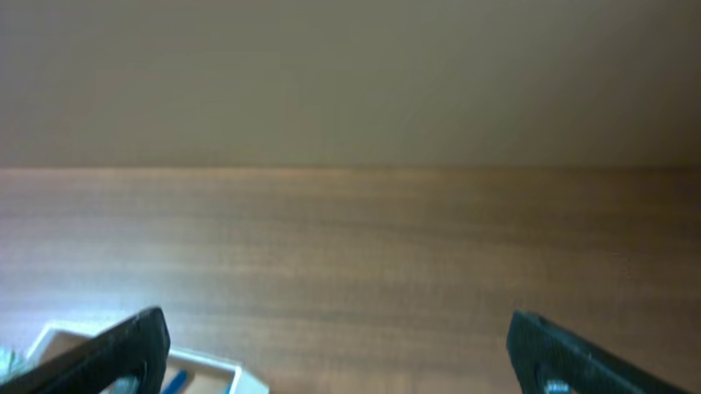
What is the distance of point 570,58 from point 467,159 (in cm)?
18.2

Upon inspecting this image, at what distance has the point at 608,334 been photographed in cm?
38.3

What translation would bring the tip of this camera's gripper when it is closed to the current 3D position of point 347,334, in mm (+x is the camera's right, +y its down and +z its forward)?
(1, 119, 298)

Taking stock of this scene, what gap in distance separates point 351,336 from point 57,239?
426 millimetres

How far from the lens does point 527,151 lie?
50.4 centimetres

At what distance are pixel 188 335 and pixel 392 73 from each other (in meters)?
0.376

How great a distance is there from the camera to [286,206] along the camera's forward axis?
504 millimetres

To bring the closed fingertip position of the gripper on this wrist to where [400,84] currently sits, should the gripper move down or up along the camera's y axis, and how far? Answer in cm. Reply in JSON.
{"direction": "up", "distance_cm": 16.5}

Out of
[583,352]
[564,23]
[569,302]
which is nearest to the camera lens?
[583,352]

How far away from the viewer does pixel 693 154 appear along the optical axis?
50.2 cm

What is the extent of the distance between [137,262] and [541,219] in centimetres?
53.8

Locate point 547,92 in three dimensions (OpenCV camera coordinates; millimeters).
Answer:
(238, -123, 420)

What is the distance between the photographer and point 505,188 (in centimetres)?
51.0

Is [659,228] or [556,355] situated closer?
[556,355]

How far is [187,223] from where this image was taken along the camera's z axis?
49.2cm

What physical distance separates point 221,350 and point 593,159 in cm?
55.9

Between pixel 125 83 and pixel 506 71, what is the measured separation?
1.465 feet

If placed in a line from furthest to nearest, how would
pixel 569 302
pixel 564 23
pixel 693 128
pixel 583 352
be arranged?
pixel 693 128 > pixel 569 302 > pixel 564 23 > pixel 583 352

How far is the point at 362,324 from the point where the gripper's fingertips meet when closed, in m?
0.324

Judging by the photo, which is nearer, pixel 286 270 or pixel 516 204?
pixel 286 270

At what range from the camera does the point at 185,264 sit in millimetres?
454

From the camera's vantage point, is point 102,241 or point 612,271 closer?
point 612,271

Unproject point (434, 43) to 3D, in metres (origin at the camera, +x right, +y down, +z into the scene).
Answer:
(0.092, -0.161, 0.373)

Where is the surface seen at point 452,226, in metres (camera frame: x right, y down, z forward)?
(0.141, 0.040, 0.475)

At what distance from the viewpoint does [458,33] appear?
1.193 feet

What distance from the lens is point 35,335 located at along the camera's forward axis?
1.329 feet

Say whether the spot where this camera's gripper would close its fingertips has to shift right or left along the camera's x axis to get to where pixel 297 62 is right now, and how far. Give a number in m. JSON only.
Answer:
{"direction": "left", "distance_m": 0.055}
